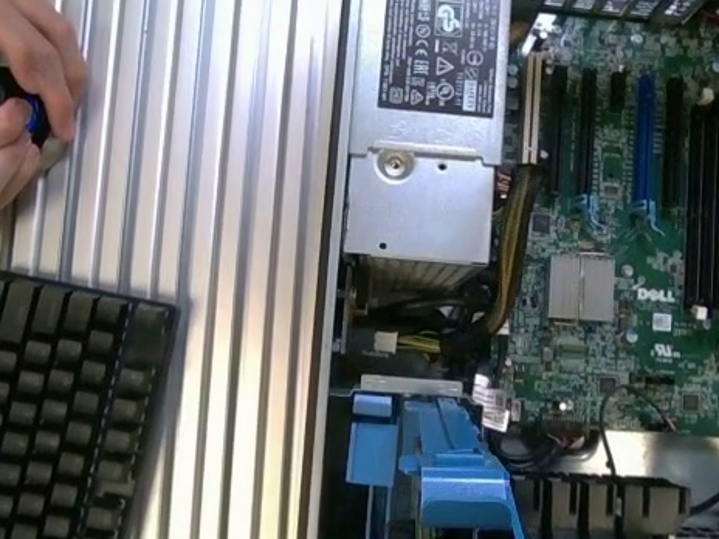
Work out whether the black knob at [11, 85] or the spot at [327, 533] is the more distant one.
I think the black knob at [11, 85].
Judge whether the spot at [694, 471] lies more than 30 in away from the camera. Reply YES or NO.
NO
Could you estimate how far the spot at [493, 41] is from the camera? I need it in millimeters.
I'd say 267 mm.
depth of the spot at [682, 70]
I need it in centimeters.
That's 41.2 cm.
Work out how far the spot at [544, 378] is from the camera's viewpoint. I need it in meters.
Its depth is about 0.390 m.
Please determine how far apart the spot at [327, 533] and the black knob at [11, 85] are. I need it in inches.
That's roughly 13.4 in.
